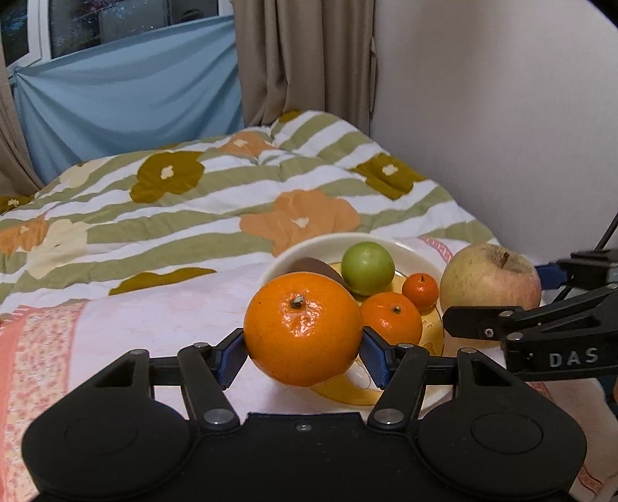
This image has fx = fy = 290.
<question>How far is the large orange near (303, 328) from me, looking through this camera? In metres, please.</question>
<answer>about 0.125 m</answer>
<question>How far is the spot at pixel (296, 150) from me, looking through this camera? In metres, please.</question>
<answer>about 0.991 m</answer>
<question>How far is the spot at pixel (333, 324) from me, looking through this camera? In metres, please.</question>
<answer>about 0.128 m</answer>
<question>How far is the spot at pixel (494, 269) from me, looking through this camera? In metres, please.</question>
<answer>about 0.139 m</answer>
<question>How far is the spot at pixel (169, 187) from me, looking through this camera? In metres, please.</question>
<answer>about 0.744 m</answer>
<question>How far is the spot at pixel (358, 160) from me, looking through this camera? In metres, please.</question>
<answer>about 0.905 m</answer>
